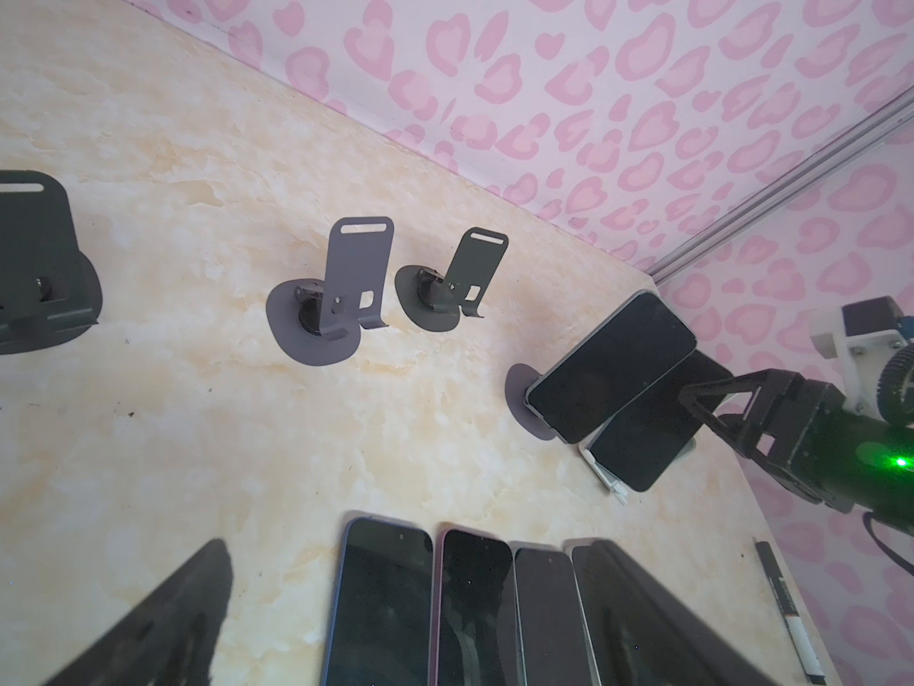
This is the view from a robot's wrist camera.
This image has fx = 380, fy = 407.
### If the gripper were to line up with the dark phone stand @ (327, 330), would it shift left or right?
left

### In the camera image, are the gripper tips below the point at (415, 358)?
yes

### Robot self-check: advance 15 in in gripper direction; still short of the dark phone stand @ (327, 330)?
no

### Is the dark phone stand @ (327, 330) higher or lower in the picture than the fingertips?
higher

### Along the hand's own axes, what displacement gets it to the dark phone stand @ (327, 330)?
left: 2.2 in, down: 1.3 in, forward: 8.0 in

